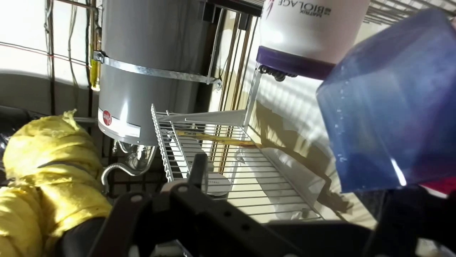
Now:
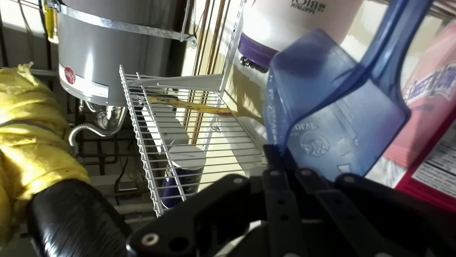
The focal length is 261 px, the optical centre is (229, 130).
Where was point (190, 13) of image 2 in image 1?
[215, 59]
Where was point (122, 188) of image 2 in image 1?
hidden
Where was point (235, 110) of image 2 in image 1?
[259, 142]
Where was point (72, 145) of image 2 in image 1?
[103, 183]
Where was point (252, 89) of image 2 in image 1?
[275, 121]
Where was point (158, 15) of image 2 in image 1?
[187, 62]
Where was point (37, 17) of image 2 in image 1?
[84, 72]
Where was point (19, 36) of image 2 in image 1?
[67, 89]
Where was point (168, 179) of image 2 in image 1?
hidden
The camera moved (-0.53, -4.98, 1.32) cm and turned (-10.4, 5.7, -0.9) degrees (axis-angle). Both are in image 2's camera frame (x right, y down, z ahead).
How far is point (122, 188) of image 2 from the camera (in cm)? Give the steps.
In image 1: hidden, so can't triangulate
Estimated depth ≈ 186.5 cm
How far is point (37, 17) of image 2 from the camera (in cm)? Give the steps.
In image 1: (84, 72)
Lens distortion: small
With the camera's turn undone = (84, 72) rotated by (10.4, -5.7, 0.9) degrees = (38, 11)
Parallax in y = 11 - 17 = -6 px, too small to triangulate
Estimated depth ≈ 178.6 cm
